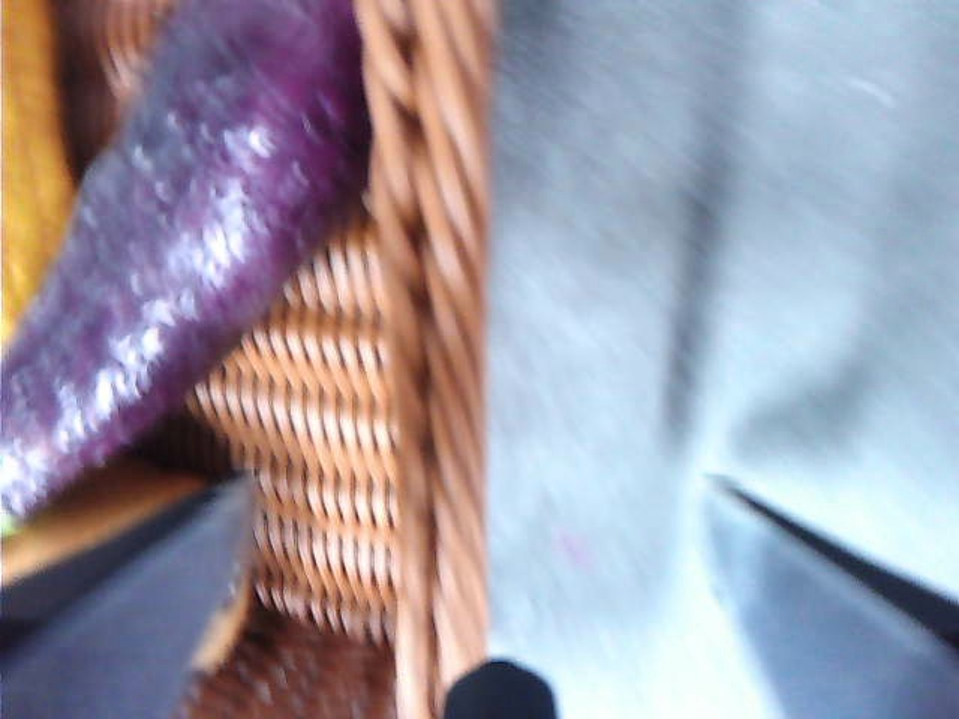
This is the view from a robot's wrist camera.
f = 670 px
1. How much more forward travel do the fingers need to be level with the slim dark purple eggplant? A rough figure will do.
9mm
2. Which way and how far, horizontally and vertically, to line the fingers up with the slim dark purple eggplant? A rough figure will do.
left by 60mm / up by 45mm
